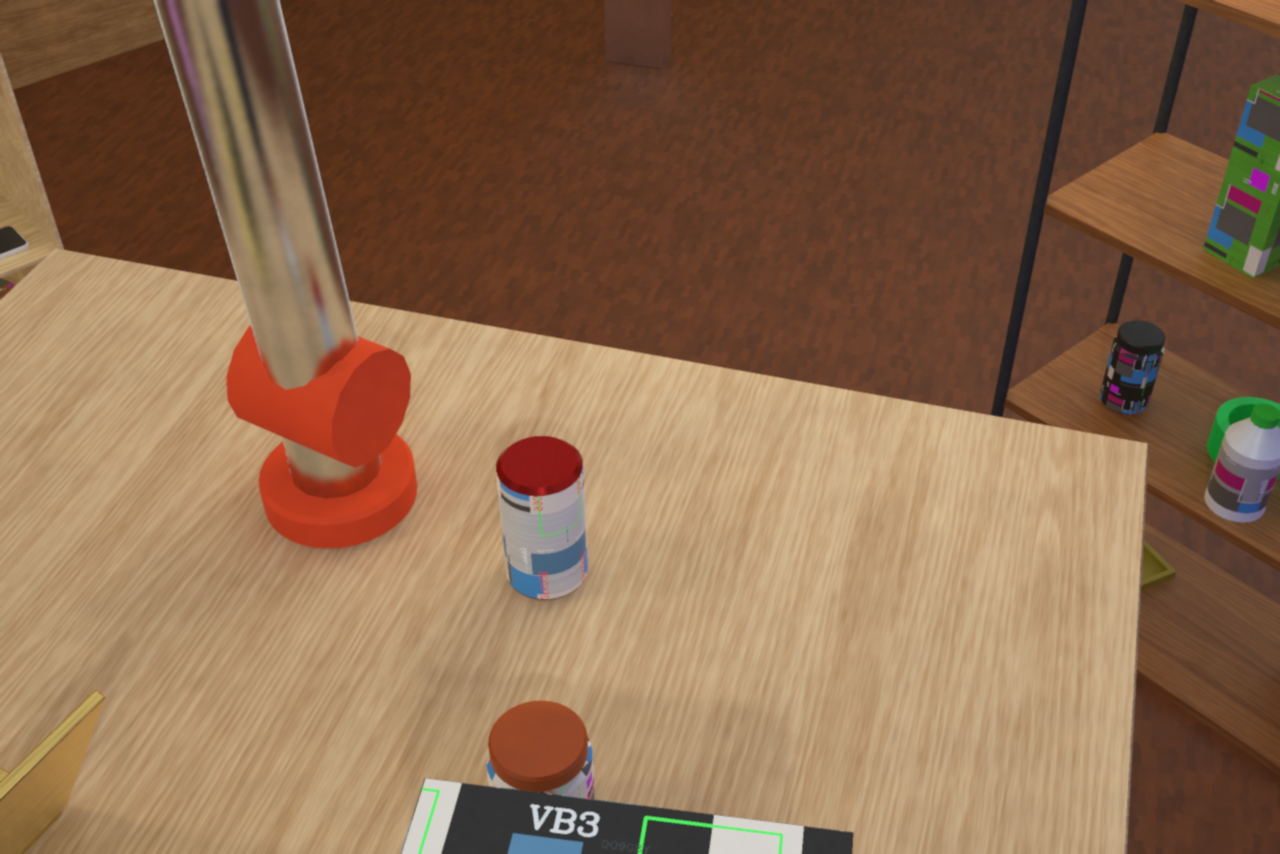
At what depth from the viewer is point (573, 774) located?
36.36 inches

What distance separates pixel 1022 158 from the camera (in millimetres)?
2966

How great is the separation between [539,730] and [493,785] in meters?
0.05

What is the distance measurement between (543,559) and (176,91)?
8.044ft

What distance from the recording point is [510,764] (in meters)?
0.92

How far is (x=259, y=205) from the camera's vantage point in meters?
0.99

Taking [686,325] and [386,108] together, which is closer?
[686,325]

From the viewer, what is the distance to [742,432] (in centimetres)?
130.1

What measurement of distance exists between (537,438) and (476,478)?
0.16m

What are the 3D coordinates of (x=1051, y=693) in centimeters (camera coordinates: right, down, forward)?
(30.5, 19.8, 107.7)

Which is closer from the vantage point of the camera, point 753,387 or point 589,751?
point 589,751

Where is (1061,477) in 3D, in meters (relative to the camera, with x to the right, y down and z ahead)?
(0.364, 0.044, 1.253)

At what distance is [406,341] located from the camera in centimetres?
140.6

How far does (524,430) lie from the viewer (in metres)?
1.31

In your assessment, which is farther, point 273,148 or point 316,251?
point 316,251

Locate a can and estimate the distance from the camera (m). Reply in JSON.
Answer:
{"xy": [543, 516], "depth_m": 1.086}

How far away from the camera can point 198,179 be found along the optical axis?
2933mm

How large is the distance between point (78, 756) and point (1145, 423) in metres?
1.40
